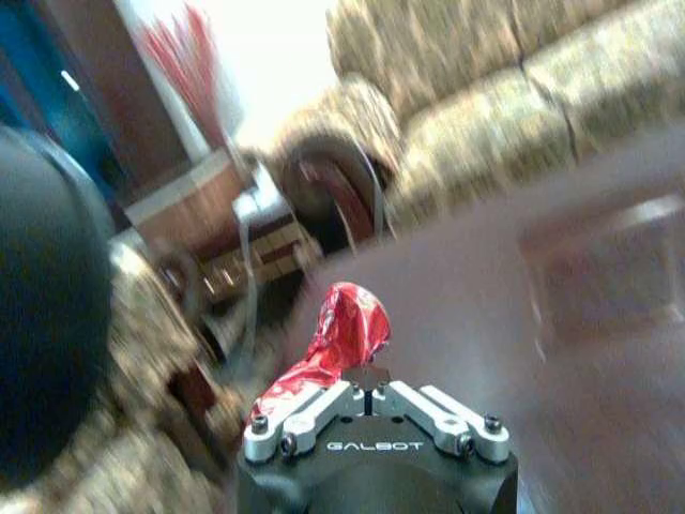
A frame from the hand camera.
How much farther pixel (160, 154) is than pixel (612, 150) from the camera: 1.5 m.
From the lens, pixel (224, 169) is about 1.6 m away.
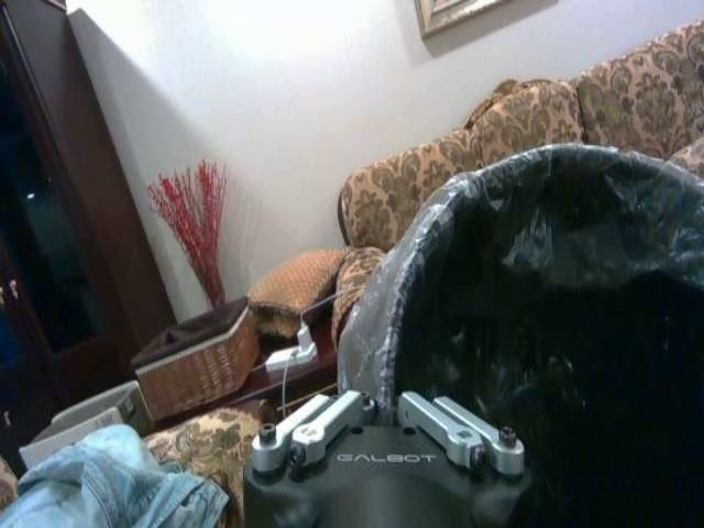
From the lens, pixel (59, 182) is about 1.6 m away.
